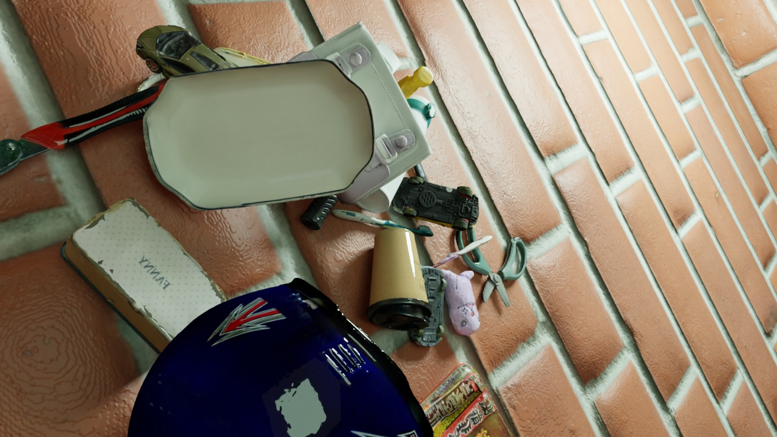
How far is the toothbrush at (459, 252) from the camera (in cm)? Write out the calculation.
Edge pixels: (433, 266), (492, 236)
True size across the line of sight ≈ 10.9 cm
Size in pixels = sqrt((492 - 433)^2 + (266 - 236)^2) = 66 px
Focal length ≈ 560 px
Depth = focal length * true size / size in pixels = 560 * 10.9 / 66 = 92.5 cm
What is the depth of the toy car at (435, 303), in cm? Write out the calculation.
Edge pixels: (438, 269), (423, 346)
True size across the line of sight ≈ 11.9 cm
Size in pixels = sqrt((438 - 423)^2 + (346 - 269)^2) = 78 px
Depth = focal length * true size / size in pixels = 560 * 11.9 / 78 = 85.4 cm
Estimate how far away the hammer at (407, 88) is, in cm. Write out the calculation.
Edge pixels: (426, 68), (304, 225)
True size across the line of sight ≈ 29.9 cm
Size in pixels = sqrt((426 - 304)^2 + (225 - 68)^2) = 199 px
Depth = focal length * true size / size in pixels = 560 * 29.9 / 199 = 84.1 cm
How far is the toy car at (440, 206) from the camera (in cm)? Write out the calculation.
Edge pixels: (395, 192), (478, 214)
True size across the line of sight ≈ 14.0 cm
Size in pixels = sqrt((478 - 395)^2 + (214 - 192)^2) = 86 px
Depth = focal length * true size / size in pixels = 560 * 14.0 / 86 = 91.2 cm
